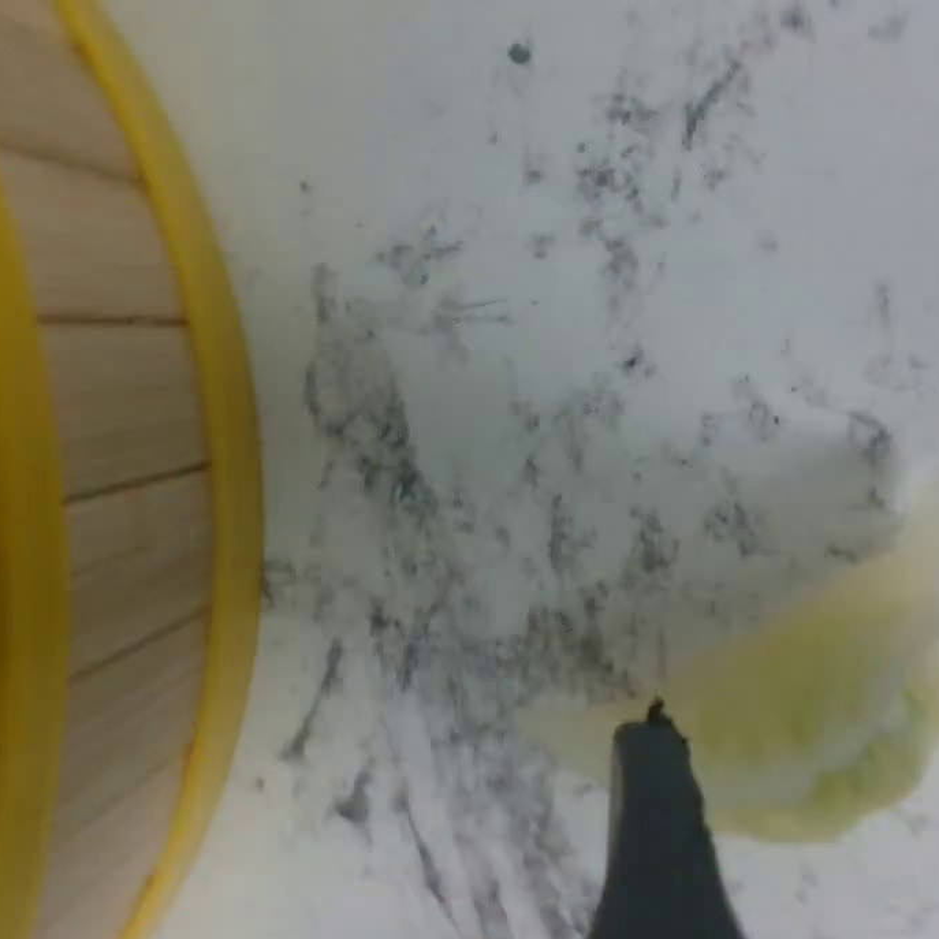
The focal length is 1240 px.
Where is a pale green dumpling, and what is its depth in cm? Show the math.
Pixel: (815, 712)
Opposite edges: (757, 632), (862, 817)
Size in the image = sqrt((862 - 757)^2 + (817 - 632)^2) = 213 px
Actual size ≈ 2.6 cm
Depth = focal length * actual size / size in the image = 1240 * 2.6 / 213 = 15.1 cm
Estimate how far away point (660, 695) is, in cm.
16.5
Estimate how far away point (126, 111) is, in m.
0.161
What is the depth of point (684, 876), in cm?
8.9
